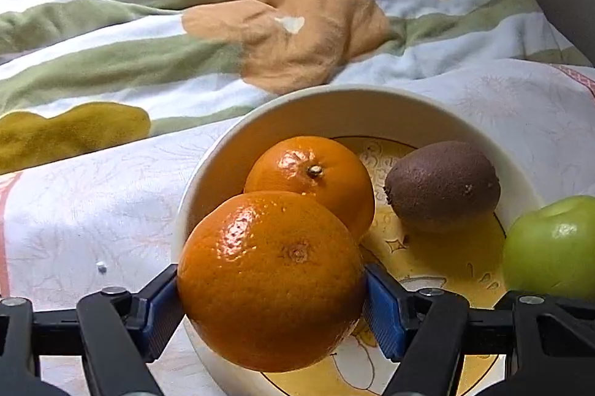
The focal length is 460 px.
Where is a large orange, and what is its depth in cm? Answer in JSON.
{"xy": [272, 281], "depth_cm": 11.4}
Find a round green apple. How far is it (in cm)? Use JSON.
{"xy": [568, 248], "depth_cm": 12.8}
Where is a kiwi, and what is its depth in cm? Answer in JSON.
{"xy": [442, 185], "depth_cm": 21.5}
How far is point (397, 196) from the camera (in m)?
0.22
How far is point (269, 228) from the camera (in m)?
0.12
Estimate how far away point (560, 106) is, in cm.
31.4
